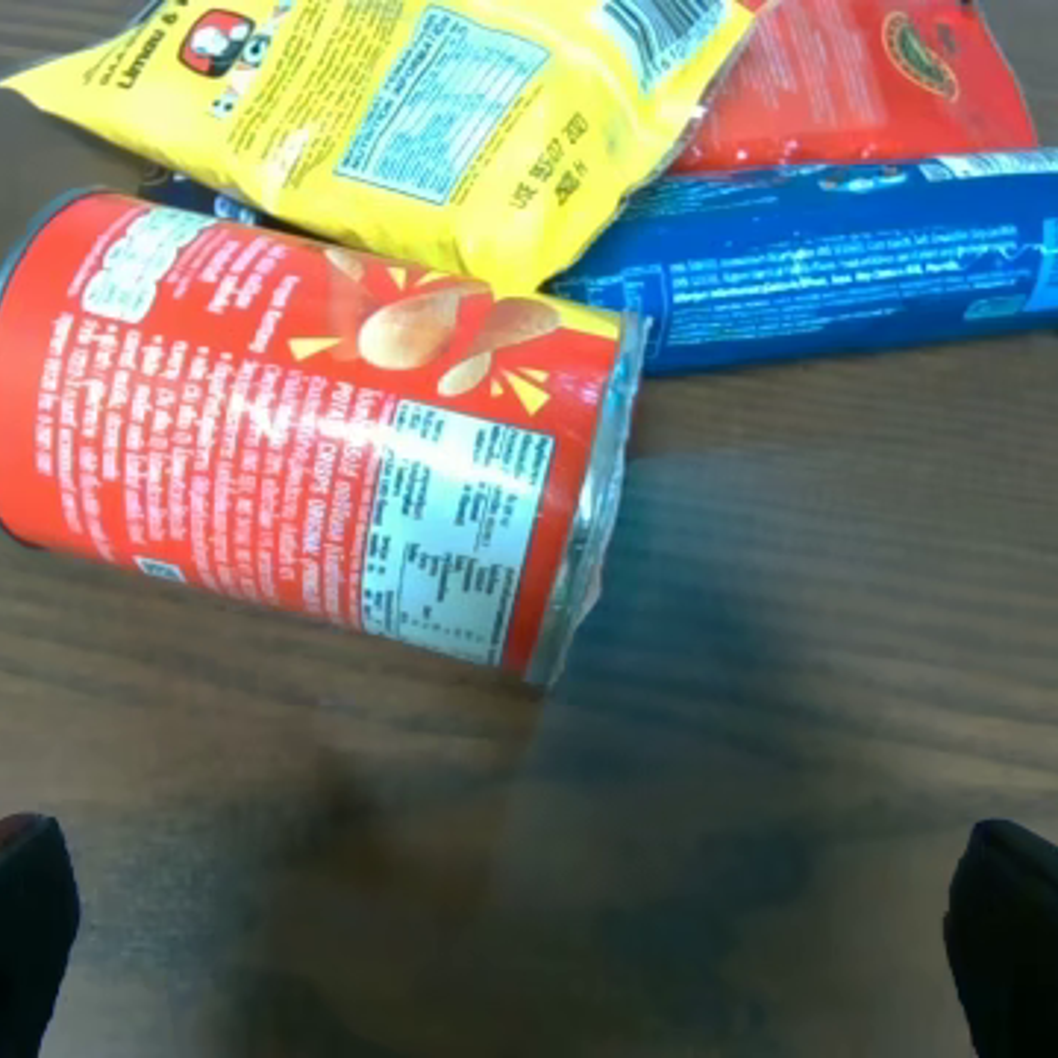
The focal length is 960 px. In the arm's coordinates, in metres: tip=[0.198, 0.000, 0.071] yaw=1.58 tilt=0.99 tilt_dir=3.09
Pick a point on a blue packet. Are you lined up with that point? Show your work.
Blue packet: pixel (883, 265)
Going straight down, the gripper lands at: (453, 963)
Error right in the picture ≈ 0.091 m
Error up in the picture ≈ 0.144 m
Picture right, in the arm's axes = (cos(yaw), sin(yaw)) = (cos(1.58), sin(1.58)) = (-0.009, 1.000)
Picture up, in the arm's axes = (-sin(yaw), cos(yaw)) = (-1.000, -0.009)
Move = error right × picture right + error up × picture up = 0.091 × (-0.009, 1.000) + 0.144 × (-1.000, -0.009) = (-0.145, 0.090) m
New position = tip + move = (0.198, 0.000) + (-0.145, 0.090) = (0.053, 0.090) m
Length of the move = √((-0.145)² + 0.090²) = 0.171 m
Lined up (within 0.02 m)? 0.171 ≥ 0.02, so no
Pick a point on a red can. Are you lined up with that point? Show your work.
Red can: pixel (304, 442)
Going straight down, the gripper lands at: (453, 963)
Error right in the picture ≈ -0.028 m
Error up in the picture ≈ 0.065 m
Picture right, in the arm's axes = (cos(yaw), sin(yaw)) = (cos(1.58), sin(1.58)) = (-0.009, 1.000)
Picture up, in the arm's axes = (-sin(yaw), cos(yaw)) = (-1.000, -0.009)
Move = error right × picture right + error up × picture up = -0.028 × (-0.009, 1.000) + 0.065 × (-1.000, -0.009) = (-0.065, -0.029) m
New position = tip + move = (0.198, 0.000) + (-0.065, -0.029) = (0.133, -0.029) m
Length of the move = √((-0.065)² + (-0.029)²) = 0.071 m
Lined up (within 0.02 m)? 0.071 ≥ 0.02, so no
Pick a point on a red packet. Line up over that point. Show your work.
Red packet: pixel (847, 72)
Going straight down, the gripper lands at: (453, 963)
Error right in the picture ≈ 0.092 m
Error up in the picture ≈ 0.208 m
Picture right, in the arm's axes = (cos(yaw), sin(yaw)) = (cos(1.58), sin(1.58)) = (-0.009, 1.000)
Picture up, in the arm's axes = (-sin(yaw), cos(yaw)) = (-1.000, -0.009)
Move = error right × picture right + error up × picture up = 0.092 × (-0.009, 1.000) + 0.208 × (-1.000, -0.009) = (-0.209, 0.090) m
New position = tip + move = (0.198, 0.000) + (-0.209, 0.090) = (-0.011, 0.090) m
Length of the move = √((-0.209)² + 0.090²) = 0.228 m
Already lined up (within 0.02 m)? 0.228 ≥ 0.02, so no
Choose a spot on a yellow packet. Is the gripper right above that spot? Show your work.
Yellow packet: pixel (409, 107)
Going straight down, the gripper lands at: (453, 963)
Error right in the picture ≈ -0.018 m
Error up in the picture ≈ 0.153 m
Picture right, in the arm's axes = (cos(yaw), sin(yaw)) = (cos(1.58), sin(1.58)) = (-0.009, 1.000)
Picture up, in the arm's axes = (-sin(yaw), cos(yaw)) = (-1.000, -0.009)
Move = error right × picture right + error up × picture up = -0.018 × (-0.009, 1.000) + 0.153 × (-1.000, -0.009) = (-0.153, -0.019) m
New position = tip + move = (0.198, 0.000) + (-0.153, -0.019) = (0.045, -0.019) m
Length of the move = √((-0.153)² + (-0.019)²) = 0.154 m
Lined up (within 0.02 m)? 0.154 ≥ 0.02, so no
